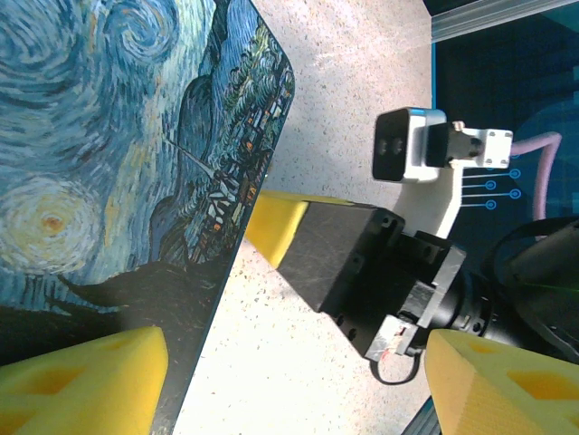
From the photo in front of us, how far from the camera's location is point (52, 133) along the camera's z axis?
8.2cm

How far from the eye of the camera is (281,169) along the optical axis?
279 mm

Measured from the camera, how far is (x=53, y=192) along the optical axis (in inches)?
3.25

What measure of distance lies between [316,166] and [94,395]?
0.276 meters

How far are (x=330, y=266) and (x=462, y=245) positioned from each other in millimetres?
593

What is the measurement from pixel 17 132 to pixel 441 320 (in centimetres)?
19.5

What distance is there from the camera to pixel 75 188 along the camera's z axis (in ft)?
0.283

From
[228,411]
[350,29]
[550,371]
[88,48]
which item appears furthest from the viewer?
[350,29]

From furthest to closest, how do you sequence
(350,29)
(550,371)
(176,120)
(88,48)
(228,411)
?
(350,29), (228,411), (176,120), (88,48), (550,371)

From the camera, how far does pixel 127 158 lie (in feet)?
0.319

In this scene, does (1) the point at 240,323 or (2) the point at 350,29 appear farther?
(2) the point at 350,29

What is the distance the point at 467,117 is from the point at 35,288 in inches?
29.87

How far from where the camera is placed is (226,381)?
0.227 m

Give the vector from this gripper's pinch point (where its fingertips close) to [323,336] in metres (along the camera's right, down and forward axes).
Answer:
(0.030, 0.077, 0.233)

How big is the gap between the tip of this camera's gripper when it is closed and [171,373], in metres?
0.043

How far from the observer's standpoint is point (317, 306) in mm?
174

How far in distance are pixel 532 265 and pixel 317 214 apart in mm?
120

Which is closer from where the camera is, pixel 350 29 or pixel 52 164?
pixel 52 164

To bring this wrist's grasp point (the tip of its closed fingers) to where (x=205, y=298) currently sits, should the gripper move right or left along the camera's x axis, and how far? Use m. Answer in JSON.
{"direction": "left", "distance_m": 0.030}

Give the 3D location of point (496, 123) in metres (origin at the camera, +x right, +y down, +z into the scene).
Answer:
(0.388, -0.175, 0.654)

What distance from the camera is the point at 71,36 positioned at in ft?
0.282

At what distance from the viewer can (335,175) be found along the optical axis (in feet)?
1.146

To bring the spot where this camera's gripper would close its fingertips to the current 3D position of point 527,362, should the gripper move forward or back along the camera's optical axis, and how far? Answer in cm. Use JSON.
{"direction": "back", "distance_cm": 2.3}

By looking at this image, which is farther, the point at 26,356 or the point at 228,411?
the point at 228,411

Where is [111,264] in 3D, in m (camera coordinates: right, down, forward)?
(-0.047, 0.013, 0.093)

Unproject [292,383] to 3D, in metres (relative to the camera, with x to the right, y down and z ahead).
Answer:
(0.003, 0.136, 0.286)

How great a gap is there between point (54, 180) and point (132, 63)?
0.131ft
